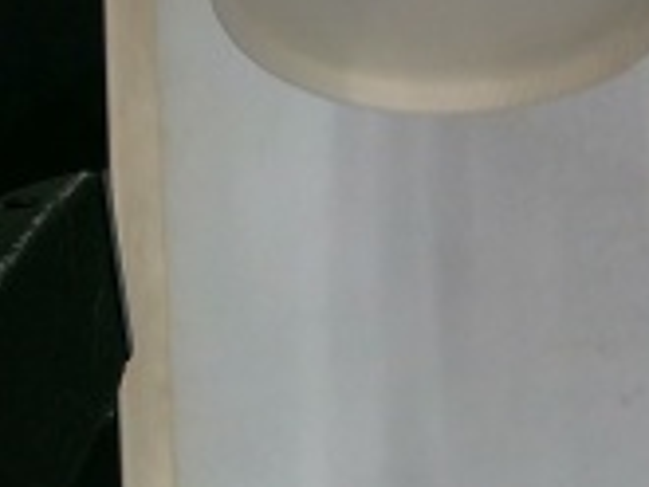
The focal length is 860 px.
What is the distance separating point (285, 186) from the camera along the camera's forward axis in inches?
9.48

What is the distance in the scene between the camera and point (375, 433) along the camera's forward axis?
0.743ft

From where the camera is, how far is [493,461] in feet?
0.732

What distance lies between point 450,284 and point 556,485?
0.060 meters

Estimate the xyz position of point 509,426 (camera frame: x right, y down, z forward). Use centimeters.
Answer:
(5.0, 4.9, 22.5)

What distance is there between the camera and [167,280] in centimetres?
23.7

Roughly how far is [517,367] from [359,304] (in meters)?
0.046

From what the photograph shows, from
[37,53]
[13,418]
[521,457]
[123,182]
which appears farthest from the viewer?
[37,53]

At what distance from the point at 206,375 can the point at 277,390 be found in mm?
20

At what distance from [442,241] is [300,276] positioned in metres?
0.040

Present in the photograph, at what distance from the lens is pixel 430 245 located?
9.27 inches

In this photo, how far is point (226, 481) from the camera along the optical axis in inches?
8.91

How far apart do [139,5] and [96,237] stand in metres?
0.167

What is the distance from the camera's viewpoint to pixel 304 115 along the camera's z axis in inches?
9.62

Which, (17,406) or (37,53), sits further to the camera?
(37,53)

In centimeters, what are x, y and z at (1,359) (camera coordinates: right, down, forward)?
(-3.0, 1.1, 8.1)

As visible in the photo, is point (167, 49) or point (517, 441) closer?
point (517, 441)

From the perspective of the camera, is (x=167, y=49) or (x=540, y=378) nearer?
(x=540, y=378)

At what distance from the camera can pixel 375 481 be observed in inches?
8.82

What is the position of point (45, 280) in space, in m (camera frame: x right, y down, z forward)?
(-0.029, 0.004, 0.091)

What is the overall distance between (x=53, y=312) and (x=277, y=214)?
0.149 metres

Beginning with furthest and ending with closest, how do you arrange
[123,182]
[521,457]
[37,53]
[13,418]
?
[37,53]
[123,182]
[521,457]
[13,418]

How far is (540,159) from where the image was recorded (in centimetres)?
23.9
